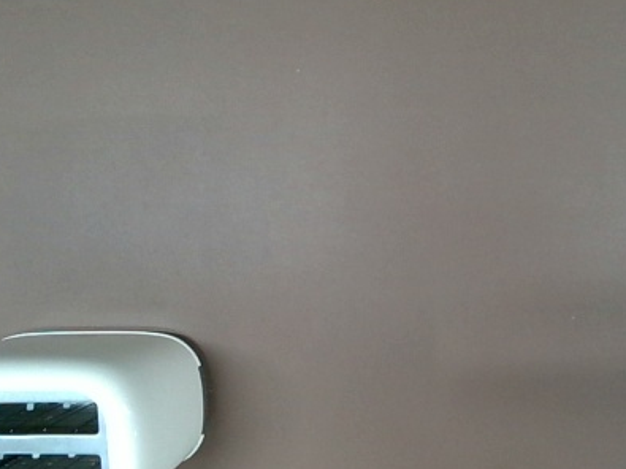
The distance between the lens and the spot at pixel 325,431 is 612 mm.
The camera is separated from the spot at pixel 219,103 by 636 mm.
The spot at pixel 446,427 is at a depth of 593 mm.
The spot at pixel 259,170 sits 629 mm from the camera.
